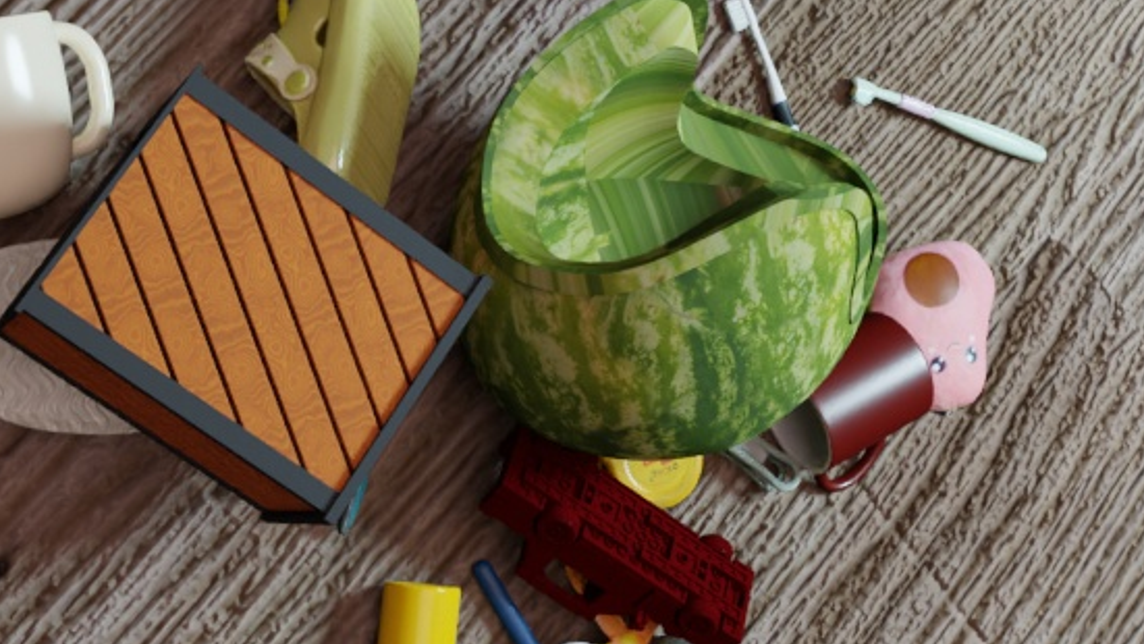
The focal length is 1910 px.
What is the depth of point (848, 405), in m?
1.15
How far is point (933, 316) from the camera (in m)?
1.19
